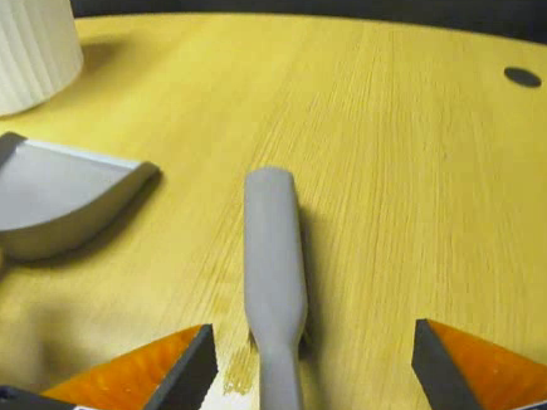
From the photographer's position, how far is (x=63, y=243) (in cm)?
26.3

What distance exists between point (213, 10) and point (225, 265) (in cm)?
55.5

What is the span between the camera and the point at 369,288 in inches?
9.76

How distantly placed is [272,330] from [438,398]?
0.308ft

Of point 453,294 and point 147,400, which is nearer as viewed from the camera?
point 147,400

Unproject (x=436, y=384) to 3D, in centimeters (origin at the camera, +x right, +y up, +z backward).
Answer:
(4.9, -6.7, -10.9)

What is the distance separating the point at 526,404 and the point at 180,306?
21.0 centimetres

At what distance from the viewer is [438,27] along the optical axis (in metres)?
0.553

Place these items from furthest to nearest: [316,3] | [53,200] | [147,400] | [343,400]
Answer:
[316,3], [53,200], [343,400], [147,400]

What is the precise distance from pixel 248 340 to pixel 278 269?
58mm

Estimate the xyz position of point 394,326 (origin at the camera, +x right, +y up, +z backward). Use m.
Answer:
(0.071, -0.085, -0.227)

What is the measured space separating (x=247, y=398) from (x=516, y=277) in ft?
0.642

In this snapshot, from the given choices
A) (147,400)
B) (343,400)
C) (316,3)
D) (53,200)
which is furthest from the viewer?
(316,3)

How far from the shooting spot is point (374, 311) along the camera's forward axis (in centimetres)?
23.6

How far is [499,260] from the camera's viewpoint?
25.3 centimetres

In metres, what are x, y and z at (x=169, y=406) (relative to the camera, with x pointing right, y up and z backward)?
(-0.029, -0.062, -0.093)

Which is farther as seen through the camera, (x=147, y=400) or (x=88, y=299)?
(x=88, y=299)

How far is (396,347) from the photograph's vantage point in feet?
0.713

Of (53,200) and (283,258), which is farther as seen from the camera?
(53,200)

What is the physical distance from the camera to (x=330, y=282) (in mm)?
253

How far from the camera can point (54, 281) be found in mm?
258

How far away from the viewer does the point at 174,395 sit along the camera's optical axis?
0.099m
